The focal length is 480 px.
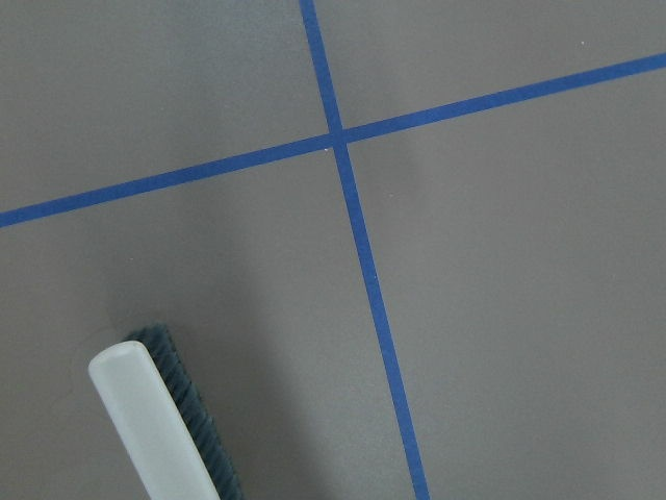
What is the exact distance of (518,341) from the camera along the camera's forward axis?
0.350 metres

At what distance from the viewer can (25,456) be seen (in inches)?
13.57

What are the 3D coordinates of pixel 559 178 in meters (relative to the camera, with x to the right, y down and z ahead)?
(0.161, -0.050, 0.345)

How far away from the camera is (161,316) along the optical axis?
34.3cm

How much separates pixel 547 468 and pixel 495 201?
200 mm

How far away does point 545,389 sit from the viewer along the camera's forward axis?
0.352 meters

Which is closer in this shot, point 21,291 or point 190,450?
point 190,450

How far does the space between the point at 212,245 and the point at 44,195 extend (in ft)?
0.401

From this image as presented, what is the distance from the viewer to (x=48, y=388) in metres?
0.343

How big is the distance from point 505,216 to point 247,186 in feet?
0.608

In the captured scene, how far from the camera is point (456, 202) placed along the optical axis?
0.344 metres

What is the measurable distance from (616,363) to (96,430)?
15.00 inches

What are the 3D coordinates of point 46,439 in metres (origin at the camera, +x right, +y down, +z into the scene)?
(-0.207, 0.137, 0.344)

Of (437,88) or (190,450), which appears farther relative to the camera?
(437,88)

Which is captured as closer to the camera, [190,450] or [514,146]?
[190,450]

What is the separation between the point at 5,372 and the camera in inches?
13.44

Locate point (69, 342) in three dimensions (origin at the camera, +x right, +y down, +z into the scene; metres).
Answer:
(-0.189, 0.067, 0.342)

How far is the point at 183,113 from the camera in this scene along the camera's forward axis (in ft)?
1.103

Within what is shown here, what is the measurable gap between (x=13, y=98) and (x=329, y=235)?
239mm

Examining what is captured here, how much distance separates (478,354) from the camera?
0.349m

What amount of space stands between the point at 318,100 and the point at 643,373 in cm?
30.9
